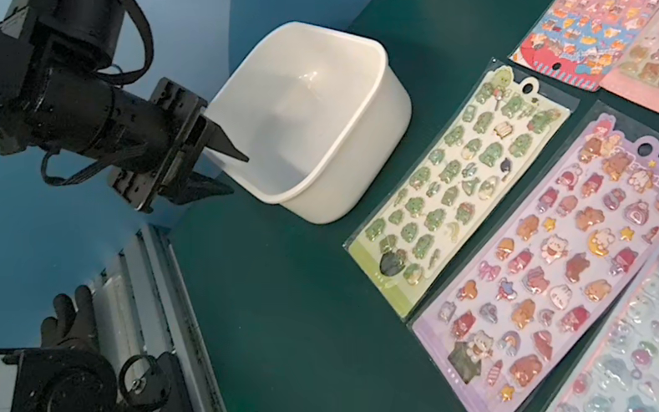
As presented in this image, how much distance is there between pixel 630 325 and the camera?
30.4 cm

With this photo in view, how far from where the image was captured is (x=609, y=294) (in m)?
0.321

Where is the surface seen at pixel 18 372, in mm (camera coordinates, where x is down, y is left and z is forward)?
(97, 195, 415)

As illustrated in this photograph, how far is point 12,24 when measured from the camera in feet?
1.340

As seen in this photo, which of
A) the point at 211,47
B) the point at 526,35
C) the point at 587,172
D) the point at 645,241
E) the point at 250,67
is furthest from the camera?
the point at 211,47

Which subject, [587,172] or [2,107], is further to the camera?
[2,107]

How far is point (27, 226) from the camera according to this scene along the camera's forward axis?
0.702 m

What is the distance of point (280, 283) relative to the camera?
53.1 centimetres

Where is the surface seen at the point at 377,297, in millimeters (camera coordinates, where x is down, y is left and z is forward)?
(64, -41, 445)

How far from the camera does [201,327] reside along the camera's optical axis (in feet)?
1.898

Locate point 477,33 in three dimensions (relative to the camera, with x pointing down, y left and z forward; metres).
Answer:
(-0.159, -0.148, 0.524)

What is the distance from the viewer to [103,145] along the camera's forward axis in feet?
1.476

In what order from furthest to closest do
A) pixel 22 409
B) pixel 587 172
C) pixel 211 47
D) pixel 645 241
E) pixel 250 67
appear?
pixel 211 47 > pixel 250 67 > pixel 22 409 > pixel 587 172 > pixel 645 241

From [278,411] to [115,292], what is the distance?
33.4 cm

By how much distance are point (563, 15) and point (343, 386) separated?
337mm

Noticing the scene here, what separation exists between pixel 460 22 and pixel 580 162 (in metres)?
0.232

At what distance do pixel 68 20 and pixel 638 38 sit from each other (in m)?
0.412

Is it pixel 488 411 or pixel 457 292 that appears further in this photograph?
pixel 457 292

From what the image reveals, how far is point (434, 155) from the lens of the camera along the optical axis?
47.4 centimetres

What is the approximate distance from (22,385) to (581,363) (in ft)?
1.164

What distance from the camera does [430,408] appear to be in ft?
1.208

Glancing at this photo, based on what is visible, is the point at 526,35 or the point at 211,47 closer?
the point at 526,35

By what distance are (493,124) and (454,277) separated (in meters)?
0.128
